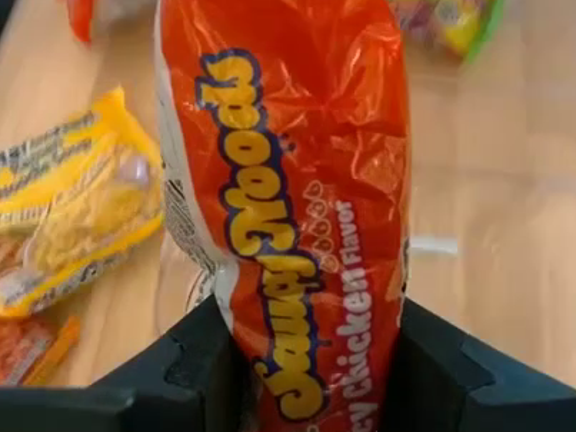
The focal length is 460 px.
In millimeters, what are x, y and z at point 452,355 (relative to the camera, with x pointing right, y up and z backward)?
(24, -20, -69)

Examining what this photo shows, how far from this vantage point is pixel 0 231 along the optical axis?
0.28 m

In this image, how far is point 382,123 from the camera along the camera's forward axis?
68mm

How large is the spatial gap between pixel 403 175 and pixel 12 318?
284mm

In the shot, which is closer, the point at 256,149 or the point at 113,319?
the point at 256,149

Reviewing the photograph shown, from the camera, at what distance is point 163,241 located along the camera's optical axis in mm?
318

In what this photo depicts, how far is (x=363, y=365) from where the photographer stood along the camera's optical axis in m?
0.07

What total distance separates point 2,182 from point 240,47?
0.29m

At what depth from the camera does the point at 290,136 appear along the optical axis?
6.5 cm

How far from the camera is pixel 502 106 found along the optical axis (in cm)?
33.8

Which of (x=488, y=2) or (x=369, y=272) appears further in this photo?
(x=488, y=2)

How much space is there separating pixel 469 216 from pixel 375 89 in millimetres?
275

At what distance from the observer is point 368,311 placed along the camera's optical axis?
7.2 cm

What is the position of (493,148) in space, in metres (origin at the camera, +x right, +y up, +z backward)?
(0.142, 0.047, -0.329)

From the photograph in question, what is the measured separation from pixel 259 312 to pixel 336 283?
0.50 inches

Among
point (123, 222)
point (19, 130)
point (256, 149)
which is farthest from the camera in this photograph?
point (19, 130)

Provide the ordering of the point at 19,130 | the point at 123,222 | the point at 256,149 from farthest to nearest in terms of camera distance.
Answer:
the point at 19,130
the point at 123,222
the point at 256,149

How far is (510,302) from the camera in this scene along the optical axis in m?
0.30

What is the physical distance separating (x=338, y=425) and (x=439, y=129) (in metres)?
0.29

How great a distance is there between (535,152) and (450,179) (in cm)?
5.9

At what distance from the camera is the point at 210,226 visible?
7.0 centimetres

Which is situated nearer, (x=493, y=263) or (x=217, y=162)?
(x=217, y=162)

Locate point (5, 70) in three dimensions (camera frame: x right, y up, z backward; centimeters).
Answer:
(-23.8, 12.2, -36.9)
